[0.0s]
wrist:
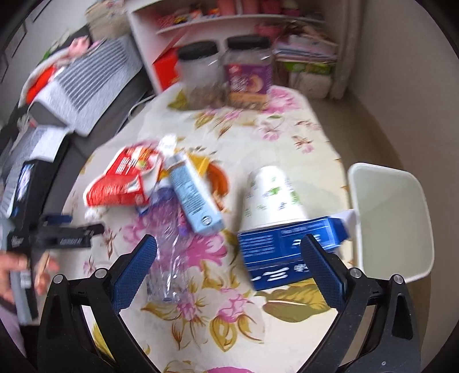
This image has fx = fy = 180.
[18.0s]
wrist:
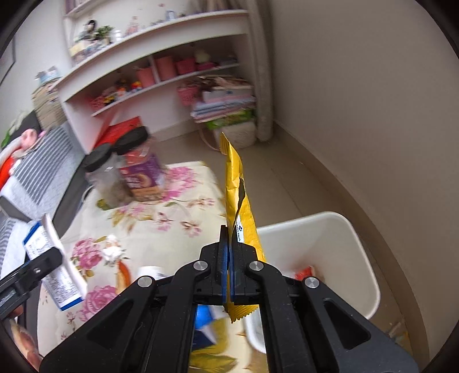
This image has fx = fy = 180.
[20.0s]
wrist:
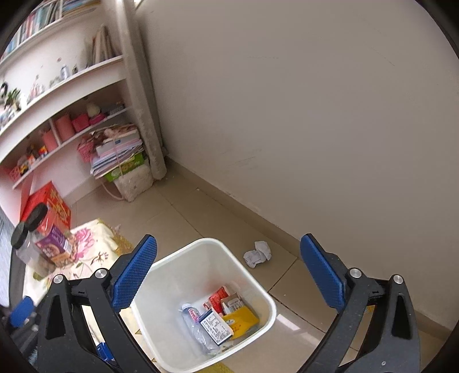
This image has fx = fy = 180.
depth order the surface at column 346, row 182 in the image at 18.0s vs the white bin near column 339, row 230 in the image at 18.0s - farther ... surface at column 346, row 182 in the image at 18.0s
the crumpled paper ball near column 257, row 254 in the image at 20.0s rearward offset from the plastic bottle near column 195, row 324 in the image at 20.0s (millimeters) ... 183
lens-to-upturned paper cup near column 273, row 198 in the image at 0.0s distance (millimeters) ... 204
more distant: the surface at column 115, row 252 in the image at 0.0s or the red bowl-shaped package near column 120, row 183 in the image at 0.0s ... surface at column 115, row 252 in the image at 0.0s
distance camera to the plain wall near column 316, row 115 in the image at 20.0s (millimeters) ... 298
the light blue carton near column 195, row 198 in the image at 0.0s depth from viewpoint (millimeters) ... 212
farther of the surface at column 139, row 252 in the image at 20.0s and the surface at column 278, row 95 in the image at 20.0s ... surface at column 278, row 95 in the image at 20.0s
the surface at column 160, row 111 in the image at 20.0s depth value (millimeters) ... 836
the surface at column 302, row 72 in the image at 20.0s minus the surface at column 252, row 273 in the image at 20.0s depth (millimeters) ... -267
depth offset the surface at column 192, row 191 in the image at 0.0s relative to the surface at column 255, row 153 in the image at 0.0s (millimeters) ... -93
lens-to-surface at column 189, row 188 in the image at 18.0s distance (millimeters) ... 430
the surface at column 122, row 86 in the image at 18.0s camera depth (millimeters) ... 798
